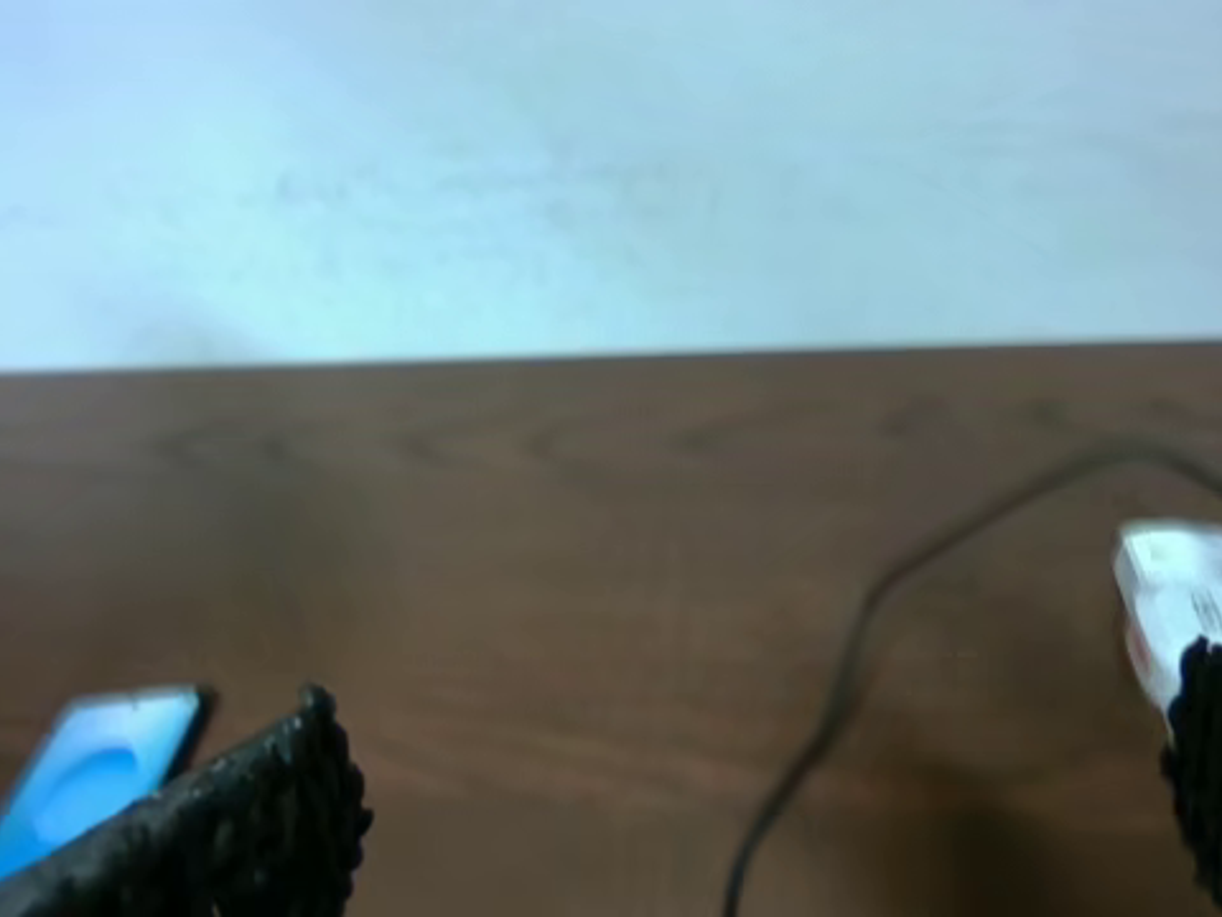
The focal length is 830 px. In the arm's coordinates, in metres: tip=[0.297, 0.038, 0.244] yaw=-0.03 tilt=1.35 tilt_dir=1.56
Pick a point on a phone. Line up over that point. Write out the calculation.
Phone: pixel (123, 737)
Going straight down, the gripper lands: below the image
Error right in the image ≈ -0.327 m
Error up in the image ≈ 0.179 m
Image right, in the arm's axes = (cos(yaw), sin(yaw)) = (cos(-0.03), sin(-0.03)) = (1.000, -0.030)
Image up, in the arm's axes = (-sin(yaw), cos(yaw)) = (0.030, 1.000)
Move = error right × image right + error up × image up = -0.327 × (1.000, -0.030) + 0.179 × (0.030, 1.000) = (-0.322, 0.189) m
New position = tip + move = (0.297, 0.038) + (-0.322, 0.189) = (-0.025, 0.227) m
Distance to move = √((-0.322)² + 0.189²) = 0.373 m
Lined up to begin with (within 0.02 m)? 0.373 ≥ 0.02, so no
